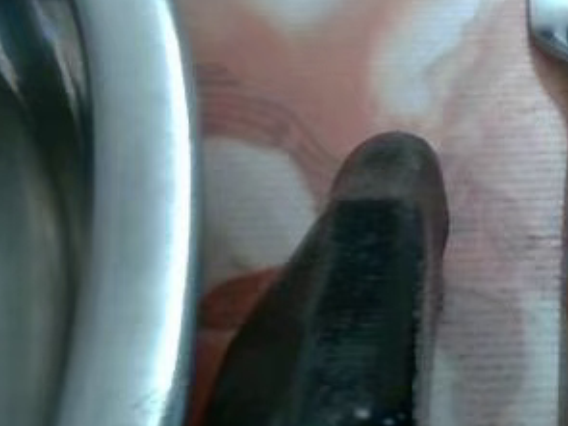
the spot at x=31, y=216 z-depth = 111 mm
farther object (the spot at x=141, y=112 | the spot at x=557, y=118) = the spot at x=557, y=118
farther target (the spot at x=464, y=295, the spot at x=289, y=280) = the spot at x=464, y=295
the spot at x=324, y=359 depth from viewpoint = 63 mm
